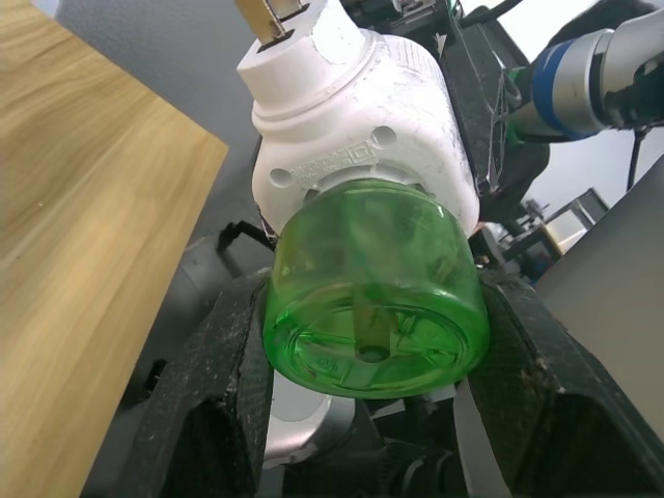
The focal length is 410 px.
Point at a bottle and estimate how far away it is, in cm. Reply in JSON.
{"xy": [374, 295], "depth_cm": 6.7}
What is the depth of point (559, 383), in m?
0.058
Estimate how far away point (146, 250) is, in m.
0.357
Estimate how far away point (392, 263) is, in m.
0.070
